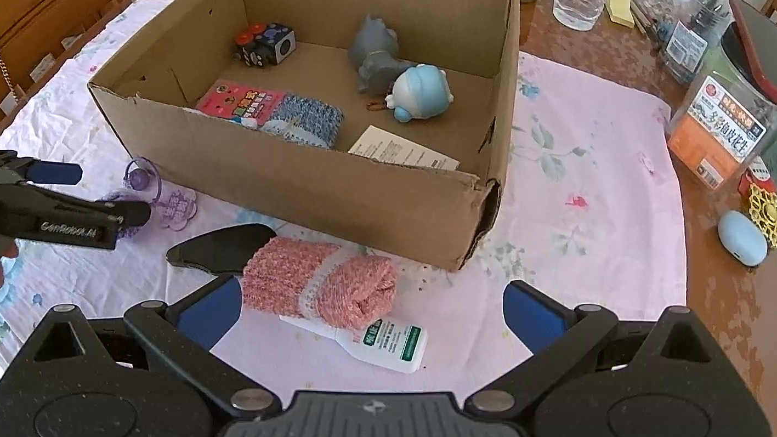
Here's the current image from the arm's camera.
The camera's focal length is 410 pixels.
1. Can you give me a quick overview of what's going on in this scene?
A cardboard box holding a few small items, including a grey figure and a blue and white round toy, sits on a table with a pale floral cloth. In front of it lie a rolled pink fabric bundle, a white bottle and a dark flat object, with black gripper parts reaching in from the bottom and left. On the right, the bare brown tabletop holds a clear container with an orange label and other odds and ends.
2. How far would I have to move to get from the blue knit roll at <308, 121> to the pink knit roll at <322, 283> in a straight line? I need it in inches. A rough figure will do.
5 inches.
3. Which has more distance from the camera: the blue knit roll at <308, 121> or the cardboard box at <300, 173>?
The blue knit roll.
4. How far back from the lens is the object at <240, 102>? I need it in inches. A rough figure will do.
14 inches.
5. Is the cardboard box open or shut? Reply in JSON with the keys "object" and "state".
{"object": "cardboard box", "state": "open"}
